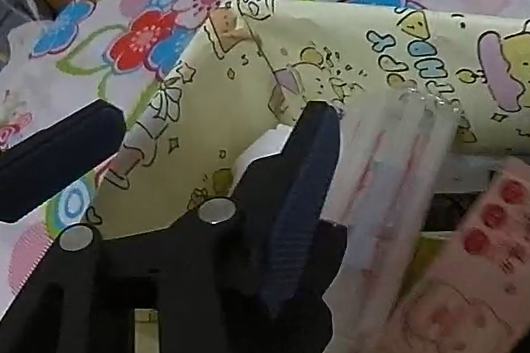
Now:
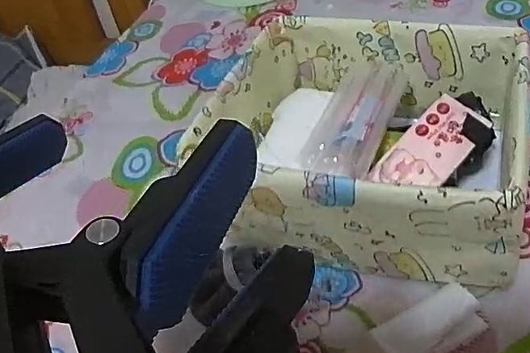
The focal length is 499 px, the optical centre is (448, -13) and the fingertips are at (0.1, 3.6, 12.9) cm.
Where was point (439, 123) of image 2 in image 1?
[508, 225]
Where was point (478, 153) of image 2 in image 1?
out of view
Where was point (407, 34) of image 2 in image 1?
[463, 37]
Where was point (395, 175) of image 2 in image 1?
[433, 332]
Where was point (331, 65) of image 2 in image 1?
[328, 78]
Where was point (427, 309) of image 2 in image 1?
out of view
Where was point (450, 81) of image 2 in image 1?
out of view
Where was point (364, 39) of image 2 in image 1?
[381, 44]
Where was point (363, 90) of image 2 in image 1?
[373, 152]
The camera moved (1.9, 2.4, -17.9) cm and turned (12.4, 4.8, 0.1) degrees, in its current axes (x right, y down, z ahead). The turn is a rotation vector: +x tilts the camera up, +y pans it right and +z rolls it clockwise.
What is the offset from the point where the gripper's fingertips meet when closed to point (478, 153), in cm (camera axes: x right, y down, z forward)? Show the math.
In image 1: out of view, so can't triangulate
Depth ≈ 30.5 cm
Right of the camera ≈ 1.9 cm
Down from the camera ≈ 10.6 cm
Offset = (right, down, depth) − fingertips = (1.9, 10.6, 30.5) − (0.1, 3.6, 12.9) = (1.8, 7.0, 17.6) cm
Is that point where the fingertips would close? no
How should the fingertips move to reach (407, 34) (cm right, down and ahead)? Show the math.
In image 1: (463, 37)
Lens distortion: small
Corrected for the turn = (463, 37) rotated by (-12.4, -4.8, -0.1) degrees = (421, 150)
Parallax in y = 150 − 34 = 116 px
Pixels from centre = 150 − (-13) = 163 px
Depth = (focal length × move down − pixels from centre × move ahead) ÷ parallax = (499 × 2.4 − 163 × (-17.9)) ÷ 116 = (1197.6 − (-2917.7)) ÷ 116 = 4115.3 ÷ 116 = 35.5 cm
Right of the camera = (x − centre x) × depth ÷ focal length = (407 − 448) × 35.5 ÷ 499 = -2.9 cm
Down from the camera = (y − centre y) × depth ÷ focal length = (34 − (-13)) × 35.5 ÷ 499 = 3.3 cm
Offset = (right, down, depth) − fingertips = (-2.9, 3.3, 35.5) − (0.1, 3.6, 12.9) = (-3.0, -0.3, 22.6) cm
Is that point where the fingertips would close? no
